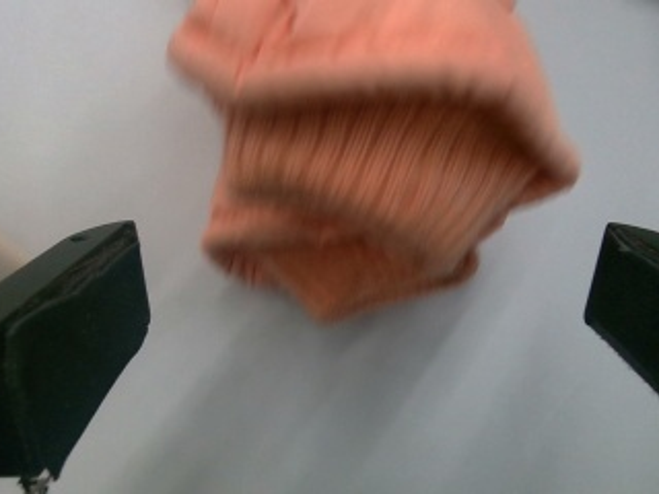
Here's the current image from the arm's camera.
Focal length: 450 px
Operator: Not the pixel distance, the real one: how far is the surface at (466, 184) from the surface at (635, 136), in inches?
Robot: 5.9 in.
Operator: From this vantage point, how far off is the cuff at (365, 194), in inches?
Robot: 3.9 in.
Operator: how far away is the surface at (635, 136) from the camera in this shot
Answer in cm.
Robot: 19.9 cm.
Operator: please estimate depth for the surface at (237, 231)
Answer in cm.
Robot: 12.1 cm.
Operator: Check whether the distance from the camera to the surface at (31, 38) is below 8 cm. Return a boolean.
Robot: False
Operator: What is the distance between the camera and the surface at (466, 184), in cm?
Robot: 10.0 cm.
